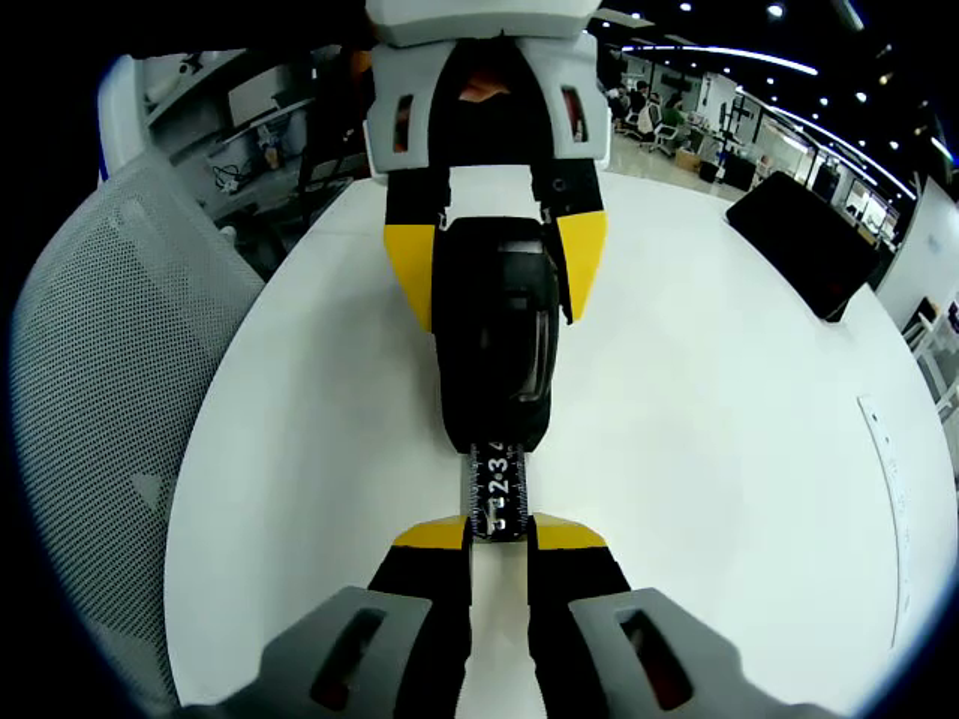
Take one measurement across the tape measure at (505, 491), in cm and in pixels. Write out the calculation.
Real size: about 2.2 cm
Edge pixels: (471, 491), (525, 491)
Size in pixels = 525 - 471 = 54 px
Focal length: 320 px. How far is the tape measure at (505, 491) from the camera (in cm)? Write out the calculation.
Distance from the camera = focal length * real size / size in pixels = 320 * 2.2 / 54 = 13.0 cm
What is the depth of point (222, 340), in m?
0.201
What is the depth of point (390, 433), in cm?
15.1
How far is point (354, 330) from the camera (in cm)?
19.5
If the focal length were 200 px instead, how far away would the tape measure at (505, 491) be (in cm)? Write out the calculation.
Distance from the camera = focal length * real size / size in pixels = 200 * 2.2 / 54 = 8.1 cm
